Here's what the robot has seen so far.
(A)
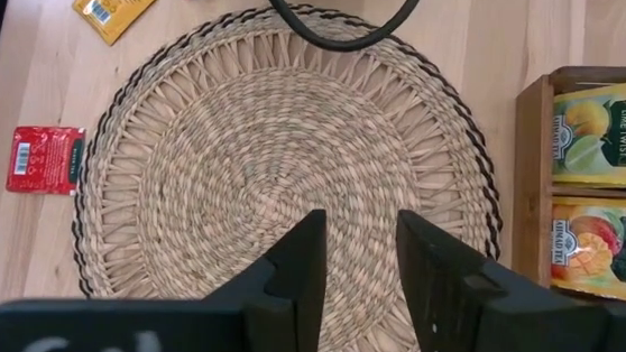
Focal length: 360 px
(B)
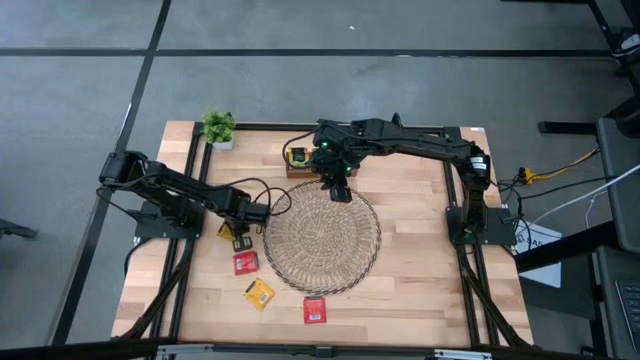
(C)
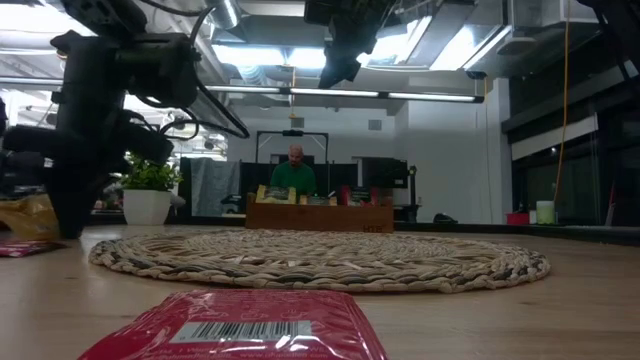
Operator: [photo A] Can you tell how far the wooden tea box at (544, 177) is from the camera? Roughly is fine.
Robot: 25 cm
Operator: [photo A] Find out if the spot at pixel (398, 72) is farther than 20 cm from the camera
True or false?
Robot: True
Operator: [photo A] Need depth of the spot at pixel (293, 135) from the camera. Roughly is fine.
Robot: 32 cm
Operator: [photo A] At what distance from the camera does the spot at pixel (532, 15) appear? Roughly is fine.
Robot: 31 cm
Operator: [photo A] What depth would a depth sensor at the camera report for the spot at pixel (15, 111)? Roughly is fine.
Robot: 38 cm
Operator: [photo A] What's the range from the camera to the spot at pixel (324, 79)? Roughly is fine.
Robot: 32 cm
